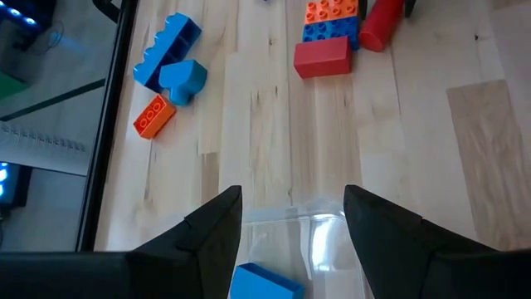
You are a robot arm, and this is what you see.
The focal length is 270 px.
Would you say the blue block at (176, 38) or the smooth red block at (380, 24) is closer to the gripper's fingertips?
The smooth red block.
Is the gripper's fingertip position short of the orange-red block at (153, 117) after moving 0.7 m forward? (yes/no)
No.
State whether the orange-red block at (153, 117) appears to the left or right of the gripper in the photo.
Left.
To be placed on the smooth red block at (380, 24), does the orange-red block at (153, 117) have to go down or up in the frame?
Up.
